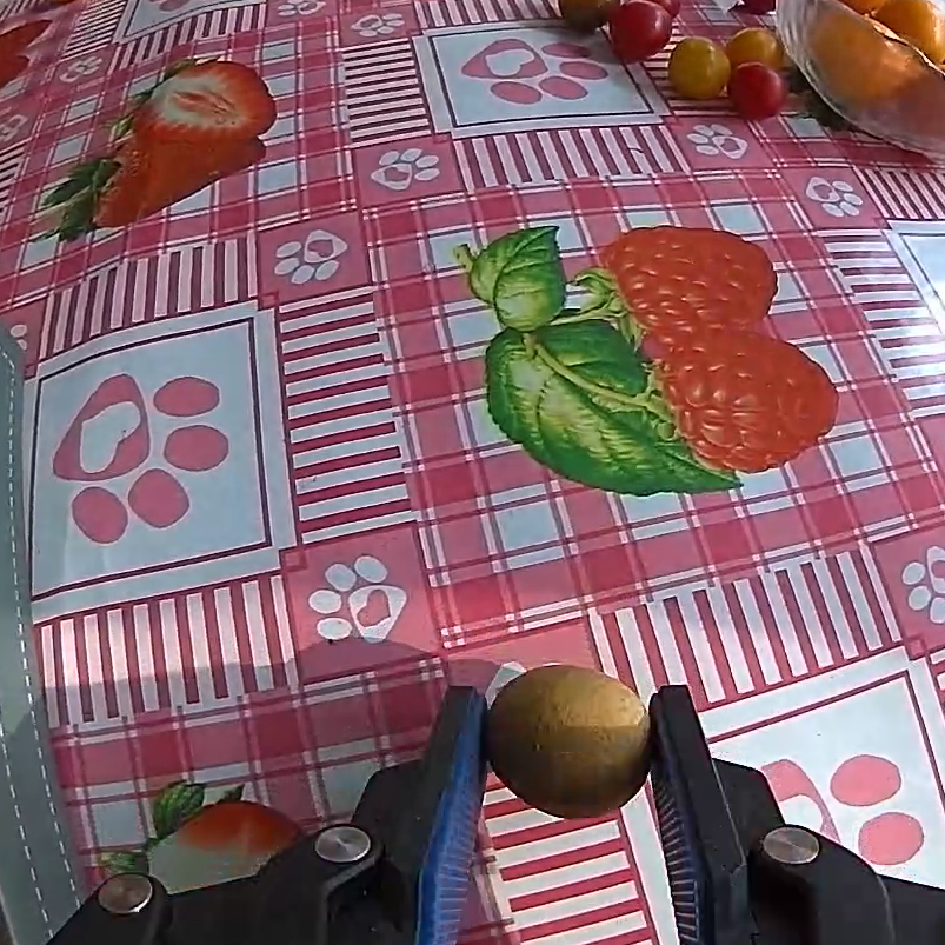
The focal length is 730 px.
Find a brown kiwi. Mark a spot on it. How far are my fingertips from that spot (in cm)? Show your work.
Where the fingertips would meet: at (567, 709), depth ~ 13.1 cm
Brown kiwi: at (564, 727), depth ~ 10.8 cm
Ahead = object depth - fingertip depth = 10.8 - 13.1 = -2.3 cm
Right of the fingertips ~ 0.0 cm
Down from the fingertips ~ -0.3 cm
Total distance = sqrt(ahead**2 + right**2 + down**2) = sqrt((-2.3)**2 + 0.0**2 + (-0.3)**2) = 2.3 cm
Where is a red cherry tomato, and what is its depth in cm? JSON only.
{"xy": [636, 27], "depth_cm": 20.8}
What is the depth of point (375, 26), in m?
0.218
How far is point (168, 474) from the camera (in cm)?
14.7
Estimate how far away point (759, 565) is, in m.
0.154
